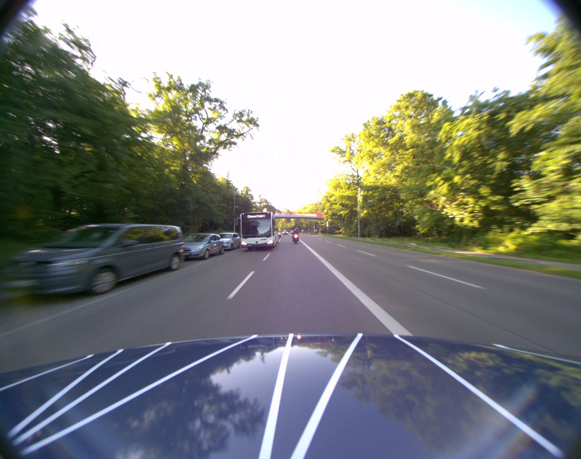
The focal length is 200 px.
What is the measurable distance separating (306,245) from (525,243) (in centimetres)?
1478

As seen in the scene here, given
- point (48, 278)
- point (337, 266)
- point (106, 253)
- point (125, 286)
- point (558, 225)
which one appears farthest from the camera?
point (558, 225)

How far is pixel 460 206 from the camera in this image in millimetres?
15164

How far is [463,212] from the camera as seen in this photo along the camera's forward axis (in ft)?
47.3

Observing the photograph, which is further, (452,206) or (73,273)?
(452,206)

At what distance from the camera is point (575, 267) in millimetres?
8138

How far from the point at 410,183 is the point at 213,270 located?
19105 millimetres

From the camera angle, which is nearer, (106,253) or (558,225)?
(106,253)

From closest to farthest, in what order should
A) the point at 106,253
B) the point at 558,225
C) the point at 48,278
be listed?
1. the point at 48,278
2. the point at 106,253
3. the point at 558,225

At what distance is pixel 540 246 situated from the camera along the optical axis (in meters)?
10.5

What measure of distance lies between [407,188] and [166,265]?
20263 millimetres

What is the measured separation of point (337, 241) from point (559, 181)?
54.9ft

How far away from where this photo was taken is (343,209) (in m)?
47.9

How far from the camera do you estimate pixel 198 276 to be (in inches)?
312

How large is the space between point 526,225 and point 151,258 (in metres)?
21.1

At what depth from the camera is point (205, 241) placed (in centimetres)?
1401

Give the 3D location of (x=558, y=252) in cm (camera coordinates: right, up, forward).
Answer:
(1242, -96, 949)

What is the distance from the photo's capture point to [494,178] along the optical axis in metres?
15.0

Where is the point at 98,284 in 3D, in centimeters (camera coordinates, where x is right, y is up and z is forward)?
(-485, -131, 512)

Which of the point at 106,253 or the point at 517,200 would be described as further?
the point at 517,200

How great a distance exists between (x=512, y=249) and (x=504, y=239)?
1172mm

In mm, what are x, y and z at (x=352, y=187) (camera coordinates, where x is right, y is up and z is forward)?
(14296, 10276, 47828)

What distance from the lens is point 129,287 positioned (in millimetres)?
6516
